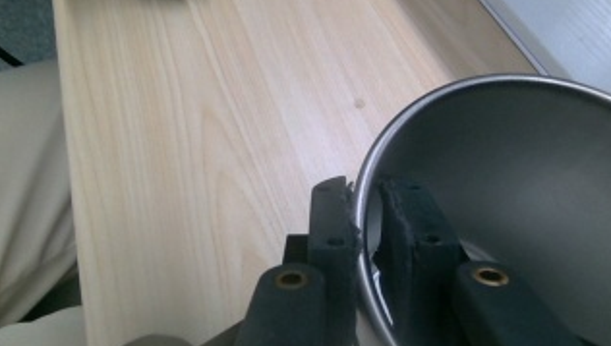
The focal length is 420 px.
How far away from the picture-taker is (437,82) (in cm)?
23.3

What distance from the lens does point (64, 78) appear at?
24.2 centimetres

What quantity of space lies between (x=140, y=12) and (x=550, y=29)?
0.243 metres

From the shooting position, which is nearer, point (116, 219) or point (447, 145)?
point (447, 145)

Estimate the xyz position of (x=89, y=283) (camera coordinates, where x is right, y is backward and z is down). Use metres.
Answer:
(-0.092, -0.182, 0.047)

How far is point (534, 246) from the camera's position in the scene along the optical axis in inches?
6.20

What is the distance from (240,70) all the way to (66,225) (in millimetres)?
195

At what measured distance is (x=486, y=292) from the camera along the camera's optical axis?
0.062 metres

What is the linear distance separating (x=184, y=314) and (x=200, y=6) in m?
0.190

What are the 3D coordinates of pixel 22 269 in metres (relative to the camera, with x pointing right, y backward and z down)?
(-0.208, -0.316, 0.071)

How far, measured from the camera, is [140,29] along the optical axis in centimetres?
26.1

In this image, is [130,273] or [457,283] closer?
[457,283]

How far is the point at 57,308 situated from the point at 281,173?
0.826 ft

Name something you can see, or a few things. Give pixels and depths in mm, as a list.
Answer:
- steel cup (557, 227): 149 mm

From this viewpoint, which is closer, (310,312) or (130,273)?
(310,312)

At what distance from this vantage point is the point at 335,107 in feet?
0.744

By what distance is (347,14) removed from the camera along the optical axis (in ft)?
0.865

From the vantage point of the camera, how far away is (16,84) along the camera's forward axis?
13.44 inches
